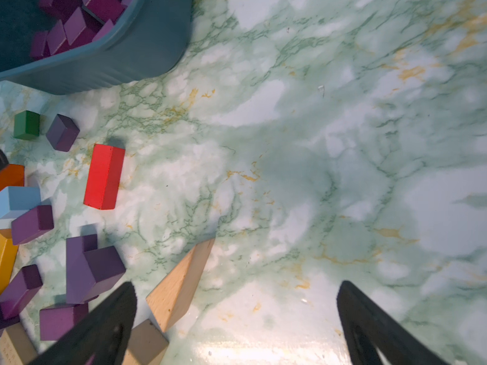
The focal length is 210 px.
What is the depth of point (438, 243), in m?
0.121
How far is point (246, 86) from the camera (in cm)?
17.4
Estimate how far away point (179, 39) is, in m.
0.182
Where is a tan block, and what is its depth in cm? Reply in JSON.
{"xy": [170, 297], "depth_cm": 14.6}
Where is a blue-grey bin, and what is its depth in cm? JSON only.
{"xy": [141, 48], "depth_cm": 16.4}
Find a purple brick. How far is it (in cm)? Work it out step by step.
Position in the image: (23, 288)
Edge pixels: (9, 283), (30, 300)
Apparent span = √((30 − 9)² + (300 − 283)²) = 27 px
True span ≈ 3.2 cm
Depth = focal length × true span / apparent span = 210 × 3.2 / 27 = 24.9 cm
